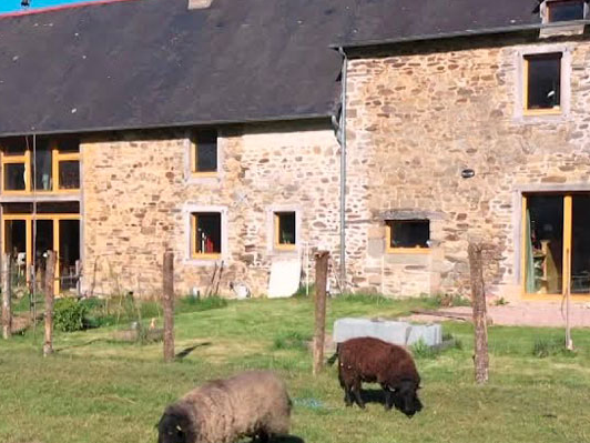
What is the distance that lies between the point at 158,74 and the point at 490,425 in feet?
53.3

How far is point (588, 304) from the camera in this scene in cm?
1892

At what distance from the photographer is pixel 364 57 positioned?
20.6m

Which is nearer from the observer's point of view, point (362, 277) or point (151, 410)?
point (151, 410)

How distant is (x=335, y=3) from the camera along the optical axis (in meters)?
23.9

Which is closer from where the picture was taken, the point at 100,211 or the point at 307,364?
the point at 307,364

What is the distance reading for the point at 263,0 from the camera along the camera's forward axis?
25135 mm

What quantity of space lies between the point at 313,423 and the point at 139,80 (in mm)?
15948

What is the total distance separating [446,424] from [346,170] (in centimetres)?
1166

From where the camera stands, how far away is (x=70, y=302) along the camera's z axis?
17190 mm

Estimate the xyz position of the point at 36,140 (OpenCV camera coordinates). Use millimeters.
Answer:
(-6301, -1987, 24197)

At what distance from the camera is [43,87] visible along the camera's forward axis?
2504 cm

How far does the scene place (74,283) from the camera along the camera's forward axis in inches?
954

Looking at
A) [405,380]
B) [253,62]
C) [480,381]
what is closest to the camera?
[405,380]

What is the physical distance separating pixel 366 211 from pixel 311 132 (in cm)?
202

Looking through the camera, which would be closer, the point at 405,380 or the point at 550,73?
the point at 405,380

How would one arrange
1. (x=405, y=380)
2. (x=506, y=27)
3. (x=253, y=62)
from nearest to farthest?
(x=405, y=380), (x=506, y=27), (x=253, y=62)

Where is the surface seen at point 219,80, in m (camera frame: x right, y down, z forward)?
(-1.72, -3.17, 22.82)

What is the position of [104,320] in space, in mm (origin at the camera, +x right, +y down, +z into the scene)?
(-3440, 1792, 18093)

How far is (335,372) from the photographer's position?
1224cm

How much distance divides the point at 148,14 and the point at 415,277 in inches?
432

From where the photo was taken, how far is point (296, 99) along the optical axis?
69.7ft

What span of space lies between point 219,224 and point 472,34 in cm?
673
